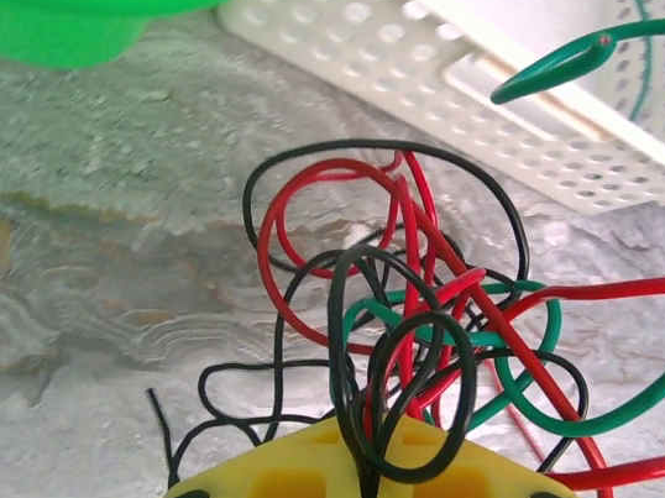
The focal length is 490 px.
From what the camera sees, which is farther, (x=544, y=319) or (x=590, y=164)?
(x=544, y=319)

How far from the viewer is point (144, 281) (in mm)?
177

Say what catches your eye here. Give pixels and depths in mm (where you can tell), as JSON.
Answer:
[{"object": "cables", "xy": [418, 321]}, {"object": "worktop", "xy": [85, 272], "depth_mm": 169}]

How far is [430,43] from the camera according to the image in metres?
0.18

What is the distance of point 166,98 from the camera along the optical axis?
193 millimetres

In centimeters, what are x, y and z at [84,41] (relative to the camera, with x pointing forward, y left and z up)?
(15.1, 7.4, 6.2)

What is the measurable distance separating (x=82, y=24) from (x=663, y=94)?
294mm

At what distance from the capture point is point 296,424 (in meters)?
0.19

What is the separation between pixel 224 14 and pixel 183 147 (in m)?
0.06

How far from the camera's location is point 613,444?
26.6 cm

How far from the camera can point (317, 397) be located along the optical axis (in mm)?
196

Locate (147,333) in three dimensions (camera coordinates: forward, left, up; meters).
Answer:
(0.174, 0.065, -0.030)

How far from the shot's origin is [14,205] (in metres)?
0.16

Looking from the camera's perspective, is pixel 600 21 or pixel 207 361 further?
pixel 600 21

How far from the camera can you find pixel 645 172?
0.22m

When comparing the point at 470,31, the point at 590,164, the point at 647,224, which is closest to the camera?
the point at 470,31

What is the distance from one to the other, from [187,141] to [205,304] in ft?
0.21

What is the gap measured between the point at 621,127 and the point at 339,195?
0.12m
